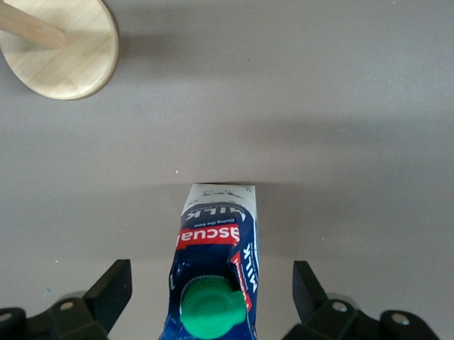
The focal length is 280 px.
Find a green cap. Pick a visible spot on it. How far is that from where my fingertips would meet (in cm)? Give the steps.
Where the fingertips would meet: pixel (211, 276), depth ≈ 16.4 cm
Green cap: pixel (211, 312), depth ≈ 14.5 cm
Ahead = object depth - fingertip depth = 14.5 - 16.4 = -1.9 cm
Right of the fingertips ≈ 0.1 cm
Down from the fingertips ≈ 1.2 cm
Distance = √(ahead² + right² + down²) = √((-1.9)² + 0.1² + 1.2²) = 2.2 cm
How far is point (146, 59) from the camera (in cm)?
30.0
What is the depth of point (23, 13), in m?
0.23
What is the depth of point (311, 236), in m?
0.35
